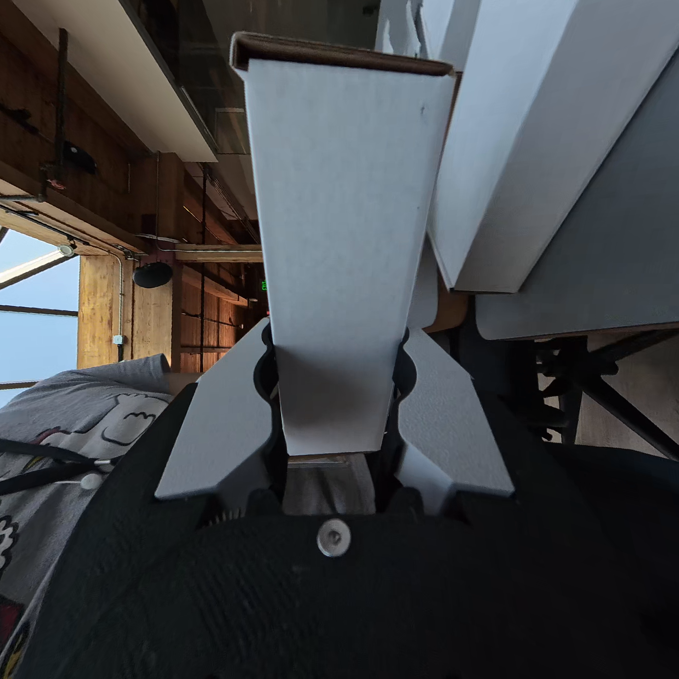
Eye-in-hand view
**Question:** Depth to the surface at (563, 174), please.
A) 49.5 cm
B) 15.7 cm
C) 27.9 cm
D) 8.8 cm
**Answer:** B

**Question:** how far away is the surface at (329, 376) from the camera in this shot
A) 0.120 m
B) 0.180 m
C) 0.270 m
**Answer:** A

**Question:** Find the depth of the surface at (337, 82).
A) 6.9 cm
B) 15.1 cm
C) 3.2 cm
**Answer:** A

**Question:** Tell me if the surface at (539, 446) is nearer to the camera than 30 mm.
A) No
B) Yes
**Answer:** A

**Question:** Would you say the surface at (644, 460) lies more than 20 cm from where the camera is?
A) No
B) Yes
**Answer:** B

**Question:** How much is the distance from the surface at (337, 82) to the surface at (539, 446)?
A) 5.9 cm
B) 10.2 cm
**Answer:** B

